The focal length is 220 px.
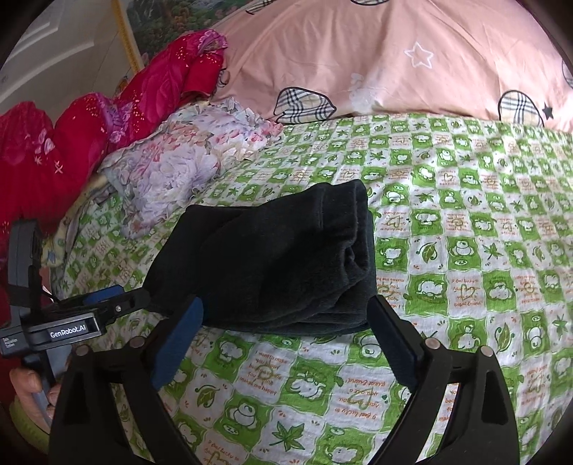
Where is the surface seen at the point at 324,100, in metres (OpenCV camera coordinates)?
(0.085, -0.300, 0.411)

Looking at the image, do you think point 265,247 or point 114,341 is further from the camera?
point 114,341

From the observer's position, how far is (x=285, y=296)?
0.454 feet

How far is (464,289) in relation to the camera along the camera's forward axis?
0.455 feet

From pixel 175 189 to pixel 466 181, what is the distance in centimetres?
52.2

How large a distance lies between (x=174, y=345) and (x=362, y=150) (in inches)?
14.22

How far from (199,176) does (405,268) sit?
42.6 cm

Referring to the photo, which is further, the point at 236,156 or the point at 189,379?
the point at 236,156

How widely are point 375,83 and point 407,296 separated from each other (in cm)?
38.6

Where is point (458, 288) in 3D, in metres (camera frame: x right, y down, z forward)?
(0.150, 0.045, 0.143)

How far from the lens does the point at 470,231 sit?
0.573ft

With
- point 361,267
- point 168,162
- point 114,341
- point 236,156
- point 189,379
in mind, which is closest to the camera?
point 361,267

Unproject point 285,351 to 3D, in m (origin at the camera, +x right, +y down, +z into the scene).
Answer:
(0.000, 0.092, 0.160)

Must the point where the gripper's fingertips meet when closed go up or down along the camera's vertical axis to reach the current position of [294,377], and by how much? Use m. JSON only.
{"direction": "down", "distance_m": 0.069}

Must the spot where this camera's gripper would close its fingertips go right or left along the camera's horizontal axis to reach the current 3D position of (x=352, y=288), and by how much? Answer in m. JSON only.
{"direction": "right", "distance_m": 0.044}

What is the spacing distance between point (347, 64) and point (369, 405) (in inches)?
20.55

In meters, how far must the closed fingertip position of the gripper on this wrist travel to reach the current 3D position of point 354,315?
0.049

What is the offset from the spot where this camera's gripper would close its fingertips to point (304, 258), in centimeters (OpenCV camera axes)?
(1.1, -2.2, 1.6)

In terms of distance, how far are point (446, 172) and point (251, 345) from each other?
0.324 metres

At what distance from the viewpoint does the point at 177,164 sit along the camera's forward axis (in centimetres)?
41.9

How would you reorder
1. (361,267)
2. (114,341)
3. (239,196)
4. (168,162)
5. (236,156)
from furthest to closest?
(236,156) → (168,162) → (239,196) → (114,341) → (361,267)

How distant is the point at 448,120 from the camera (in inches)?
11.00

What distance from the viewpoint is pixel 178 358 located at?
73 mm

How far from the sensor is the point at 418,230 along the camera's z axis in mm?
203

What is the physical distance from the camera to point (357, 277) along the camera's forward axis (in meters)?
0.127

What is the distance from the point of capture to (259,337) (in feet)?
0.576
